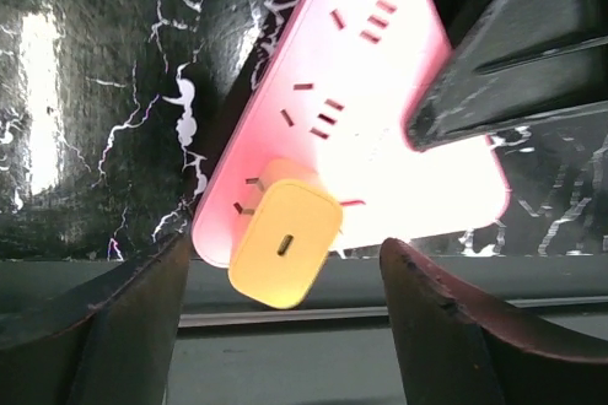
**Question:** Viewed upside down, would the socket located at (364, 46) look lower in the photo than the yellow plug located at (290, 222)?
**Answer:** yes

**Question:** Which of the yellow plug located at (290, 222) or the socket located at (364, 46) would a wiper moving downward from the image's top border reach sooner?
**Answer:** the socket

